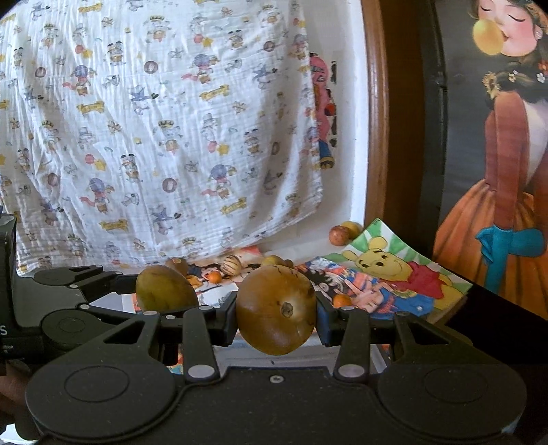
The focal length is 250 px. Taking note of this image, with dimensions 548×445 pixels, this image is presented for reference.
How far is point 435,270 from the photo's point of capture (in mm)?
612

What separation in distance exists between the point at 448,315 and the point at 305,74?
2.351 feet

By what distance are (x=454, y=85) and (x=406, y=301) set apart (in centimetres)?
71.2

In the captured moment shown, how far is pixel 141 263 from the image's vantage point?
0.596 meters

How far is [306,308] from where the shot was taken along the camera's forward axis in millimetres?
118

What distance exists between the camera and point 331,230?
803mm

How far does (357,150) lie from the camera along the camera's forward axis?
795 millimetres

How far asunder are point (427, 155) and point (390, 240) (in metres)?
0.351

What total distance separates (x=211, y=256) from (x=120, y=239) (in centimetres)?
25.1

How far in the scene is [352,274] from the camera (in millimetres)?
607

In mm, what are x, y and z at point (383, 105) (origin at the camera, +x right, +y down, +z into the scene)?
(318, -388, 644)

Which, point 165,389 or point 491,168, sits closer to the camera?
point 165,389

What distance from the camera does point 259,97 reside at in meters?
0.570

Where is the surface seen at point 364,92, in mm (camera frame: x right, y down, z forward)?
(280, -459, 693)

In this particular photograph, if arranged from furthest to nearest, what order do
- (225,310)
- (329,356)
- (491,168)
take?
1. (491,168)
2. (329,356)
3. (225,310)

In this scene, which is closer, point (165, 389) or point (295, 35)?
point (165, 389)

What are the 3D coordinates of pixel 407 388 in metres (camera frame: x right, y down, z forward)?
(0.030, 0.035, 0.046)

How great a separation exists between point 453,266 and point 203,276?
0.826m

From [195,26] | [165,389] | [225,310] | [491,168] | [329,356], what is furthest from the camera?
[491,168]

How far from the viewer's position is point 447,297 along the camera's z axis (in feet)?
1.640

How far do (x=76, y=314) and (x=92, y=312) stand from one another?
0.50 inches

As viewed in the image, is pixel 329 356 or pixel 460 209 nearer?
pixel 329 356

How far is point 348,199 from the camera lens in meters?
0.862
